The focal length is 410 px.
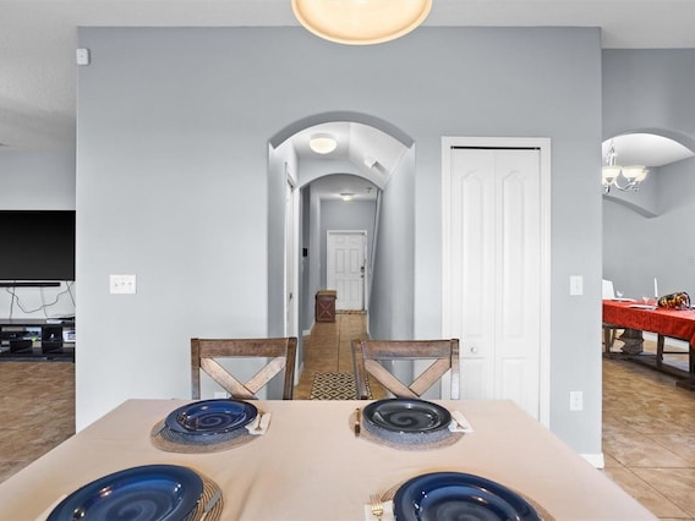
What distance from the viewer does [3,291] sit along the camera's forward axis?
534 cm

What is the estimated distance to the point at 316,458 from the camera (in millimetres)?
1032

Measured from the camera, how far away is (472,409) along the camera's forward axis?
1390mm

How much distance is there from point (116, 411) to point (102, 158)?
5.70 feet

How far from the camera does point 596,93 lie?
8.17ft

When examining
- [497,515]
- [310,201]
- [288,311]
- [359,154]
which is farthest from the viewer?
[310,201]

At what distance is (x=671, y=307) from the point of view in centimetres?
448

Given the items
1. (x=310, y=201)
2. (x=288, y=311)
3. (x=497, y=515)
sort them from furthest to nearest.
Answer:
(x=310, y=201)
(x=288, y=311)
(x=497, y=515)

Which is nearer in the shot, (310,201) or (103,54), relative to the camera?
(103,54)

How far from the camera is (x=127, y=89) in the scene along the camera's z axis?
245 centimetres

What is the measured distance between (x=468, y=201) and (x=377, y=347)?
4.13 feet

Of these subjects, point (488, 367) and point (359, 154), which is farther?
point (359, 154)

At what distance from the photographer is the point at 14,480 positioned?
35.2 inches

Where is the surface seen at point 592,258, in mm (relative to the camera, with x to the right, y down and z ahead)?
(1487, -11, 2495)

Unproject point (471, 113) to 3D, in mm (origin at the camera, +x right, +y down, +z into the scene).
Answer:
(754, -897, 2487)

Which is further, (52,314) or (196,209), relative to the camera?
(52,314)

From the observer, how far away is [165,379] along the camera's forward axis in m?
2.45

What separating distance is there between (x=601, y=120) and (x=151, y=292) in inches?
117

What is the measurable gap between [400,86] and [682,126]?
199cm

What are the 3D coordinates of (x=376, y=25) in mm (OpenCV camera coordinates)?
(81, -670, 1158)

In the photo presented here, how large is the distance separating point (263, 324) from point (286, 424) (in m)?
1.27

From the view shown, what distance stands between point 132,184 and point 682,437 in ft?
13.7

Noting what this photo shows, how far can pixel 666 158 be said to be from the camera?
610cm
